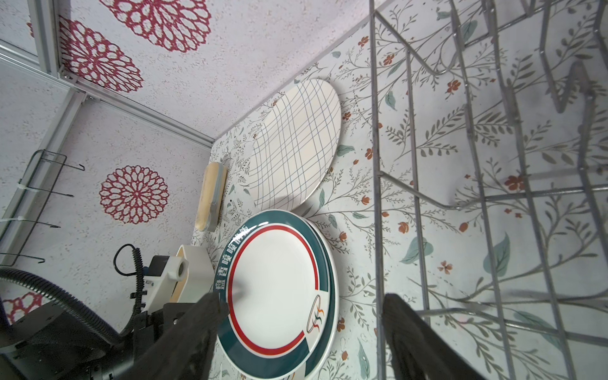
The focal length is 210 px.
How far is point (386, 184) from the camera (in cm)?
27.0
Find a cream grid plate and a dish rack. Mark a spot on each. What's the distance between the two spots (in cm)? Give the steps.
Cream grid plate: pixel (296, 148), depth ≈ 40.9 cm
Dish rack: pixel (483, 199), depth ≈ 17.7 cm
Offset across the image ≈ 18.0 cm
Depth offset = 40.9 - 17.7 = 23.2 cm
Straight-line distance = sqrt(offset across the image^2 + depth offset^2) = sqrt(18.0^2 + 23.2^2) = 29.4 cm
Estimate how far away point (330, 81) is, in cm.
39.3
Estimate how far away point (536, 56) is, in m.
0.201
